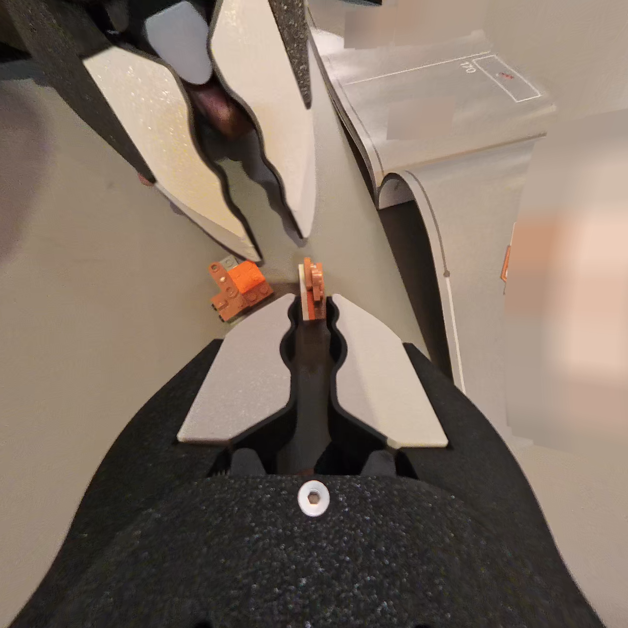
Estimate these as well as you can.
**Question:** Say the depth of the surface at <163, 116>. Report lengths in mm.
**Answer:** 104 mm.

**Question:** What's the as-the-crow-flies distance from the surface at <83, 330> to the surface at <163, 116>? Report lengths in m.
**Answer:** 0.125 m.

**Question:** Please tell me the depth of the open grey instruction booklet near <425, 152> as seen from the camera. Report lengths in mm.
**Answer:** 164 mm.

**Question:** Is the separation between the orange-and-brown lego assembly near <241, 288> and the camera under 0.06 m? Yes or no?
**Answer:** No.

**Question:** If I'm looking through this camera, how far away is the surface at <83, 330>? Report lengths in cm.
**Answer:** 15.3 cm.

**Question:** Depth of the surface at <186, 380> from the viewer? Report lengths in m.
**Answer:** 0.078 m.

